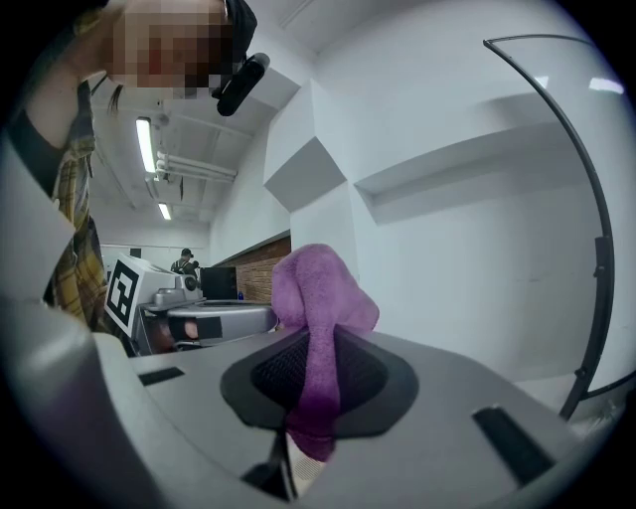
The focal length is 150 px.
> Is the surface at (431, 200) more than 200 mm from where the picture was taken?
yes
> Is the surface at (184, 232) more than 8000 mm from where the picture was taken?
no
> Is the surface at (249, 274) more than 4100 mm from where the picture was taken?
no
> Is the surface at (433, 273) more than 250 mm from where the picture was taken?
yes
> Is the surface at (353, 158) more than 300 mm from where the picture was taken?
yes
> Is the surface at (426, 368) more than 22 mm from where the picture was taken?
yes
